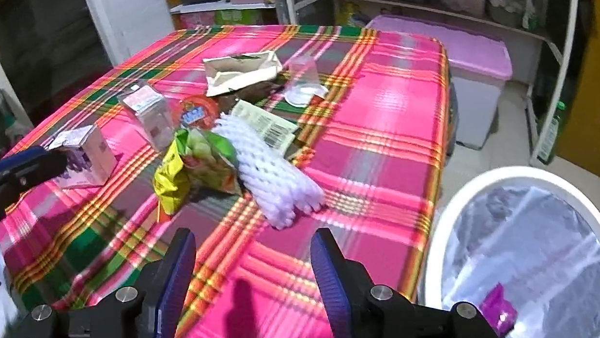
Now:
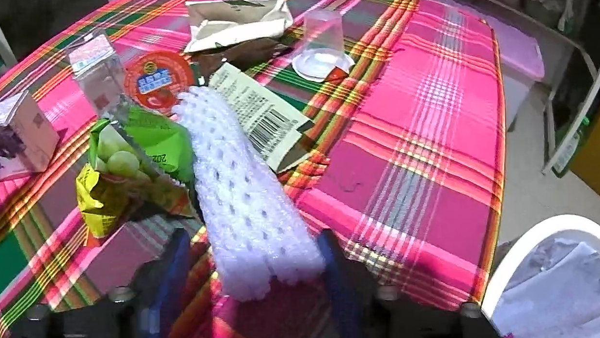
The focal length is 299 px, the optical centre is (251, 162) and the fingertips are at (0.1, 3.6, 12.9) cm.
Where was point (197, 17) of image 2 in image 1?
[211, 70]
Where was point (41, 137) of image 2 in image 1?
[104, 159]
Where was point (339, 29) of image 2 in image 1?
[315, 69]
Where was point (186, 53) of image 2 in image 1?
[208, 97]
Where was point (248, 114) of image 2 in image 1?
[259, 129]
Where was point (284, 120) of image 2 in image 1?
[284, 129]
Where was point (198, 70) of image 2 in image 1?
[219, 107]
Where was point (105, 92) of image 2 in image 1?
[157, 125]
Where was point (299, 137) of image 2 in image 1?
[293, 138]
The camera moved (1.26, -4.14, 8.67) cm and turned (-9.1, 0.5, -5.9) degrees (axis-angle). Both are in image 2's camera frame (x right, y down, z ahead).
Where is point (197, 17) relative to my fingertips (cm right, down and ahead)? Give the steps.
In image 1: (211, 70)
Lens distortion: too large to triangulate
Estimated depth ≈ 24.1 cm
Right of the camera ≈ -4.8 cm
Down from the camera ≈ -12.9 cm
From the fingertips = (right, down, depth) - fingertips = (-4.8, -12.9, 24.1) - (0.1, 3.6, 12.9) = (-4.9, -16.5, 11.2) cm
Between the fingers? no
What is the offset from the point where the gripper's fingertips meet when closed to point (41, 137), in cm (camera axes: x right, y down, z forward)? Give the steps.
In image 1: (104, 159)
Lens distortion: too large to triangulate
Estimated depth ≈ 18.3 cm
Right of the camera ≈ -15.7 cm
Down from the camera ≈ -1.8 cm
From the fingertips = (right, down, depth) - fingertips = (-15.7, -1.8, 18.3) - (0.1, 3.6, 12.9) = (-15.8, -5.4, 5.4) cm
Between the fingers? no
